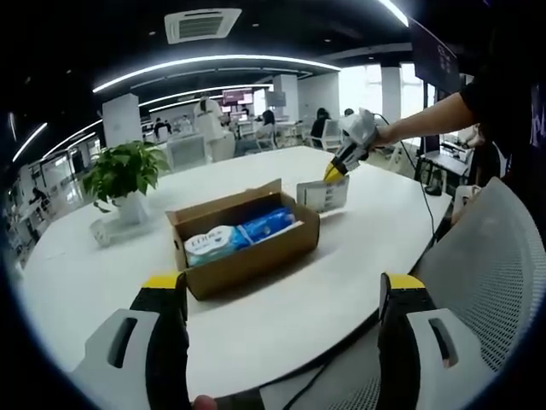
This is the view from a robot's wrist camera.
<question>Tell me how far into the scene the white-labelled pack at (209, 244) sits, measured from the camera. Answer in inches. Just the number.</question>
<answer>13.3</answer>
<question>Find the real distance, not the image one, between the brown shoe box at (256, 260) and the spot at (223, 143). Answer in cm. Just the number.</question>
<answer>300.1</answer>
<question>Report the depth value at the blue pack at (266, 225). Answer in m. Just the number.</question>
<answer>0.401</answer>
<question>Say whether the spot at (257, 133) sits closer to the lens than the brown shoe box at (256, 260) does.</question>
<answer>no</answer>
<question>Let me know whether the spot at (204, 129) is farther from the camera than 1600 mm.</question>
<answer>yes</answer>
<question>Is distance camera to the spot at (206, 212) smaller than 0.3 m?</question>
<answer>no</answer>
